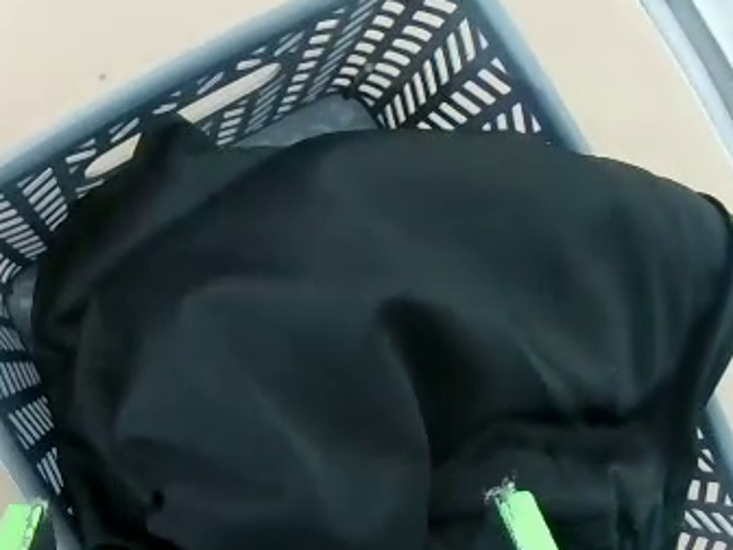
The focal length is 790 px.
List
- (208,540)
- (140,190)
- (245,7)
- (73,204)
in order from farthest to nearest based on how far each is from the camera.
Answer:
1. (245,7)
2. (73,204)
3. (140,190)
4. (208,540)

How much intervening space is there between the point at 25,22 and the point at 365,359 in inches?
10.71

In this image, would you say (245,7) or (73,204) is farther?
(245,7)

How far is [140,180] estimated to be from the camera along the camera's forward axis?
257 millimetres

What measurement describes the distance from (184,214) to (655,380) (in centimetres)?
15.6

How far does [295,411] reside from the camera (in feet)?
0.556

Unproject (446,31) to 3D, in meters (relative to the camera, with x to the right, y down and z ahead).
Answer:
(0.033, -0.095, 0.301)

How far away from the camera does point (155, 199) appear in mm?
244

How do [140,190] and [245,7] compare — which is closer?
[140,190]

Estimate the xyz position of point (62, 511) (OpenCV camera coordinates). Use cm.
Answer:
(-9.1, 7.4, 22.1)

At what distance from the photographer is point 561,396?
0.216 metres

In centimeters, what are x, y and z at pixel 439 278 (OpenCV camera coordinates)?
(1.8, 0.1, 19.1)

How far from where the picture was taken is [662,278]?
0.231m

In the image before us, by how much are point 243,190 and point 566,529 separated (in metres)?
0.145

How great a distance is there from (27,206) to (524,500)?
19.5 cm

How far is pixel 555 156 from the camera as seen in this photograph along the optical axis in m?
0.225

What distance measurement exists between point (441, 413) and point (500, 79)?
0.475 ft

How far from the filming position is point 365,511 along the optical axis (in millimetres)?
168

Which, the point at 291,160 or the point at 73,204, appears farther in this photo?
the point at 73,204

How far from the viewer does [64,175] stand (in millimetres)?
249

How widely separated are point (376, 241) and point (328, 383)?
0.037 m

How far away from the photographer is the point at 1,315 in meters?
0.300

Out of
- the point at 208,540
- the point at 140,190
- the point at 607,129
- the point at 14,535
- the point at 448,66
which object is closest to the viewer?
the point at 14,535
